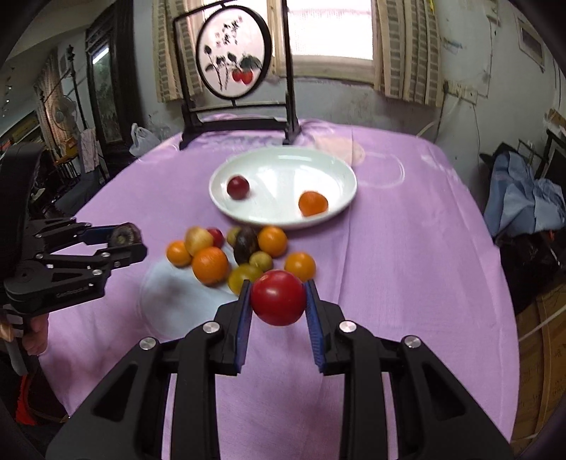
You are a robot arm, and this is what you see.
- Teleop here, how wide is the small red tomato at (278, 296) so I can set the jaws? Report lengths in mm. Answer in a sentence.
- The small red tomato at (278, 296) is roughly 28 mm across.
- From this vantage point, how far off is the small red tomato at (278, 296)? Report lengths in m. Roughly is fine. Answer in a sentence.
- In camera coordinates, the small red tomato at (278, 296) has a depth of 0.10 m.
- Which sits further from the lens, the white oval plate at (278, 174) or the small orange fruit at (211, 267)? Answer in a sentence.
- Out of the small orange fruit at (211, 267) and the white oval plate at (278, 174), the one further from the camera is the white oval plate.
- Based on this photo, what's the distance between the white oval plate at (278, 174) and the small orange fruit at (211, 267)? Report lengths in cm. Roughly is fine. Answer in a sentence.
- Between the white oval plate at (278, 174) and the small orange fruit at (211, 267), the distance is 25 cm.
